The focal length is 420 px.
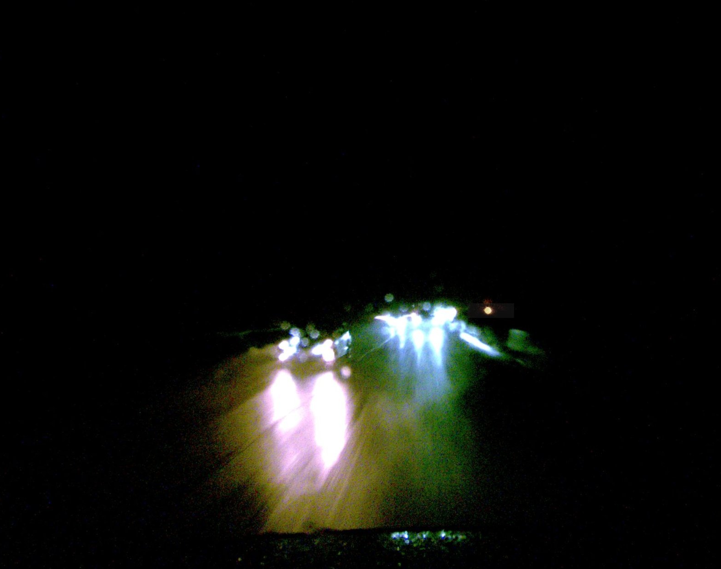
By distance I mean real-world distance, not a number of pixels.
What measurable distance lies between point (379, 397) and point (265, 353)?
12.2 metres

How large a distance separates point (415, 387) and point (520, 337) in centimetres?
483

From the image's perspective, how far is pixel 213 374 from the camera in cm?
1334

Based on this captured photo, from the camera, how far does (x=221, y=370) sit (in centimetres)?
1424

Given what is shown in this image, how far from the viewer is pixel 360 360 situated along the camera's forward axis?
15321 mm

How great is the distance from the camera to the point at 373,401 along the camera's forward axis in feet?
26.0

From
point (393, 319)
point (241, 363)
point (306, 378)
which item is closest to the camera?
point (306, 378)

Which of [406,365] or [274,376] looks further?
[406,365]

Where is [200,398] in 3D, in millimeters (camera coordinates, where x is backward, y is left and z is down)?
(-9318, 3418, 2454)

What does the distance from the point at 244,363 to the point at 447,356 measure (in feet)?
24.6

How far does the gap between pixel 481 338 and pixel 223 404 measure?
48.1 ft

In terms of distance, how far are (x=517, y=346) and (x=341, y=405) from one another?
23.2 feet

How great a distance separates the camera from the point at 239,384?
10933mm

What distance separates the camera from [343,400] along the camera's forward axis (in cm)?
826

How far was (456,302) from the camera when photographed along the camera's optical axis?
4.19 m

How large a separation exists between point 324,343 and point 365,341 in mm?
12383

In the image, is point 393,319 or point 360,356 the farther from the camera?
point 393,319

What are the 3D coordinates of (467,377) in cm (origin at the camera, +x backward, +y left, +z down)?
(-1012, -267, 232)

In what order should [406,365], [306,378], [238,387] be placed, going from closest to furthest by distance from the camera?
[238,387] < [306,378] < [406,365]

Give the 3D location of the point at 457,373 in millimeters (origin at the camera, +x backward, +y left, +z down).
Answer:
(-10907, -2586, 2409)

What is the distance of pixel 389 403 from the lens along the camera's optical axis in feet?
24.9

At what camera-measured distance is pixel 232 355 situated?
1938 cm

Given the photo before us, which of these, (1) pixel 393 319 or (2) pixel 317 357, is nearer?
(2) pixel 317 357
